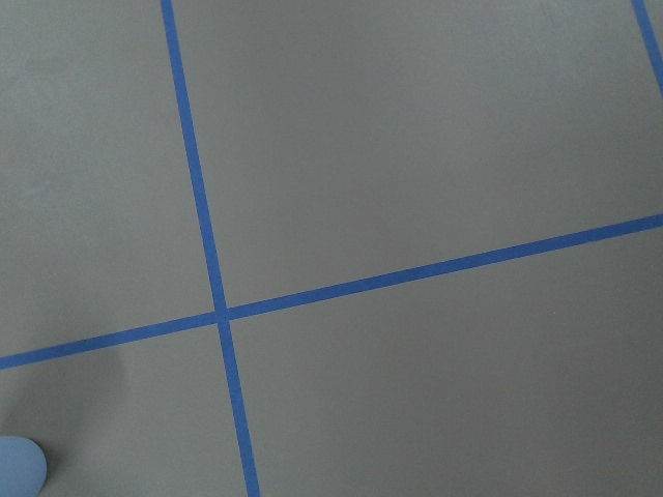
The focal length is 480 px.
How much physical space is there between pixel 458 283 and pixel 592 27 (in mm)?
246

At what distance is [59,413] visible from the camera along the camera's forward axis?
0.399 meters

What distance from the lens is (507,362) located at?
38.0cm

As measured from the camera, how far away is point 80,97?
430 millimetres

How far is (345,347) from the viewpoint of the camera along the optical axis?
390mm

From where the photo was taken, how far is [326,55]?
0.418m

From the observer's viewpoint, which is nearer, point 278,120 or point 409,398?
point 409,398

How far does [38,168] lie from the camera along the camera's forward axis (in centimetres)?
42.5

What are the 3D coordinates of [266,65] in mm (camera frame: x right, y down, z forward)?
(-57, -162, 421)

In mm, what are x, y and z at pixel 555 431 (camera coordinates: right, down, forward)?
(173, 139, 372)

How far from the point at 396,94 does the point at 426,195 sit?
3.57 inches

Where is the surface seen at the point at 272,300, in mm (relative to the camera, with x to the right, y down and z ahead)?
(-49, 41, 398)

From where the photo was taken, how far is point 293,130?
0.413 metres

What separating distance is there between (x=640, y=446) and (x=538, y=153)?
24.2 centimetres

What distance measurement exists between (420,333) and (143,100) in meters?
0.312

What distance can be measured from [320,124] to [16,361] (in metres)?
0.327

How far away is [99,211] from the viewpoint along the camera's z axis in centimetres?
41.6

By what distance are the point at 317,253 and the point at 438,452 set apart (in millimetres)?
185

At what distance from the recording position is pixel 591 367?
37.6cm

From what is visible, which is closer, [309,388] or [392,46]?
[309,388]
